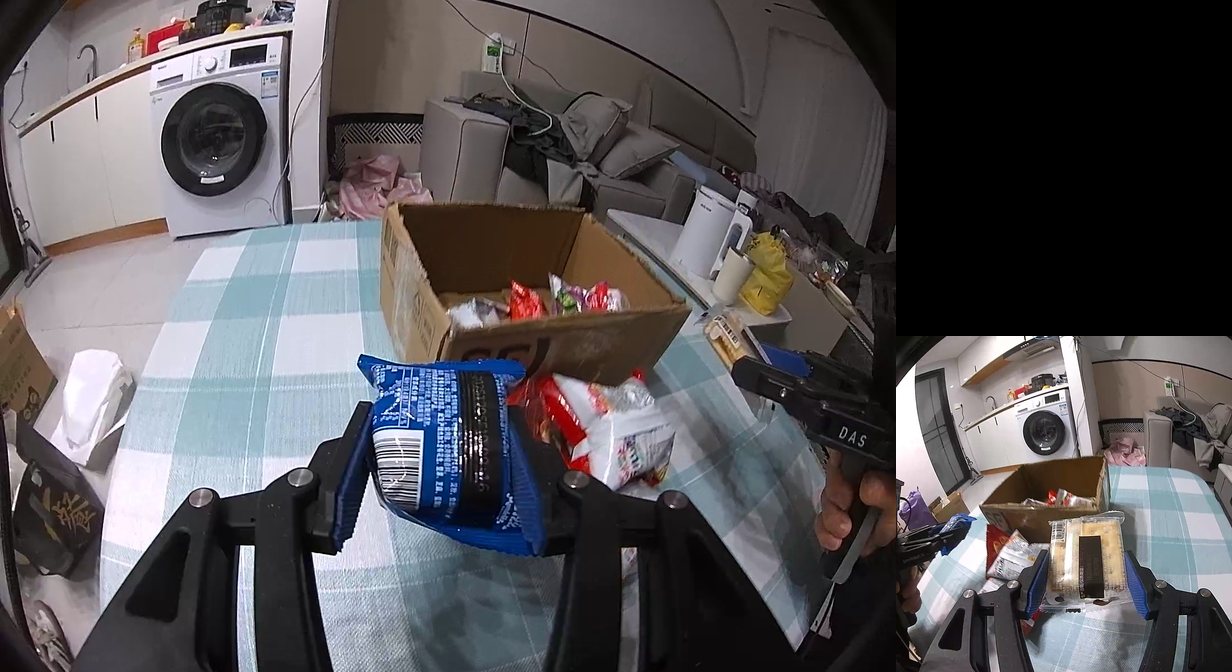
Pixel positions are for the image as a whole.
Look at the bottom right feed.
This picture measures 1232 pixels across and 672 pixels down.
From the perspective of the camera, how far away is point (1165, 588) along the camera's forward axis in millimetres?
60

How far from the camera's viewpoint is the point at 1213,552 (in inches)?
6.25

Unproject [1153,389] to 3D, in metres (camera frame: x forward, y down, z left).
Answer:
(1.183, -1.289, -0.899)

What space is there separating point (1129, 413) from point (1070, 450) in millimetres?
835

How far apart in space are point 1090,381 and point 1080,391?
0.33 metres

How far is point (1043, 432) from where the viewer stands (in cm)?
154.6

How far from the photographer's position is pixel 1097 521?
13.3cm

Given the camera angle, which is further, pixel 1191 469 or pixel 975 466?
pixel 975 466

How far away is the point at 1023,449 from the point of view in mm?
1803

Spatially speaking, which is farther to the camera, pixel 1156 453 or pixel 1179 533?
pixel 1156 453

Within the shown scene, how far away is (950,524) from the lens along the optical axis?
0.649ft

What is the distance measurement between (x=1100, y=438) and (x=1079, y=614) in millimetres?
1826

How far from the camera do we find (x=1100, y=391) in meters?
1.47

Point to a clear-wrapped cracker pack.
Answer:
[1086,558]

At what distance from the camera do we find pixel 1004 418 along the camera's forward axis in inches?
63.45

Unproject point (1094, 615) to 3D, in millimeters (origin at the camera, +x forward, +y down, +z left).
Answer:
(151, 131, -32)

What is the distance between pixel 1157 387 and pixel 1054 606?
1976mm
